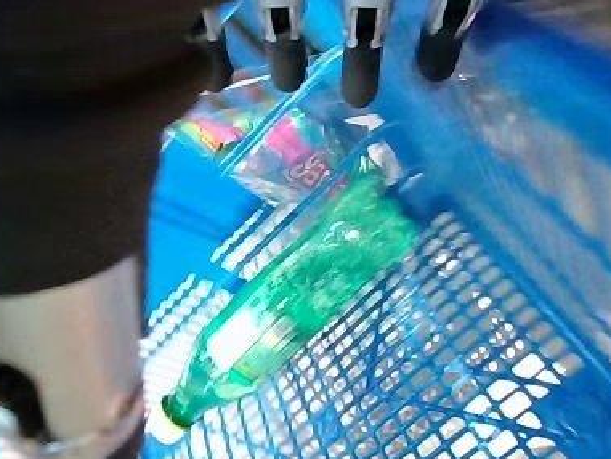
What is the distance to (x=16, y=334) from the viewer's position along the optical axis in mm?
85

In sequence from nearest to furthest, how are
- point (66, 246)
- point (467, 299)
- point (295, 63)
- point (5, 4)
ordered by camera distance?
point (5, 4) < point (66, 246) < point (295, 63) < point (467, 299)

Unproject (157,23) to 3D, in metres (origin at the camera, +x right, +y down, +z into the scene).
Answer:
(-0.018, -0.025, 0.059)

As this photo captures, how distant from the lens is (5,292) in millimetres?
78

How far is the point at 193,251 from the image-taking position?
0.387 m

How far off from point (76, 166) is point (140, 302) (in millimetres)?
45

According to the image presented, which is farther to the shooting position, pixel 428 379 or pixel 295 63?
pixel 428 379

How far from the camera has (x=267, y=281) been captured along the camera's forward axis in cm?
31.7

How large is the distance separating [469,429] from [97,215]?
0.265m

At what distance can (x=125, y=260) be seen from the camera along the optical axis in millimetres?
86

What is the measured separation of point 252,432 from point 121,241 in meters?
0.308

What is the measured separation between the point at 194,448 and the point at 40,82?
367 mm

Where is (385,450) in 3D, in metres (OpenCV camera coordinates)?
(0.047, 0.130, 0.311)

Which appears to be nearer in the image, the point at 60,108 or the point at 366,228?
the point at 60,108

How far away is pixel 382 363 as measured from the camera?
0.325 m

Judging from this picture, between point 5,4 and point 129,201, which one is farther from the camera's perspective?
point 129,201

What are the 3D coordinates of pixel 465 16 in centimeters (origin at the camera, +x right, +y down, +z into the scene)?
(4.5, -6.0, 14.1)

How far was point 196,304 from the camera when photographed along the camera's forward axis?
0.397 m

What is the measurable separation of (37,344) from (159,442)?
1.109ft

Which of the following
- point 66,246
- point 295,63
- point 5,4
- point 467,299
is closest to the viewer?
point 5,4

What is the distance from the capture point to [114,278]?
0.087 metres

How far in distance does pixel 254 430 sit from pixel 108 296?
29.7 cm

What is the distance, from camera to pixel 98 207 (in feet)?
0.240
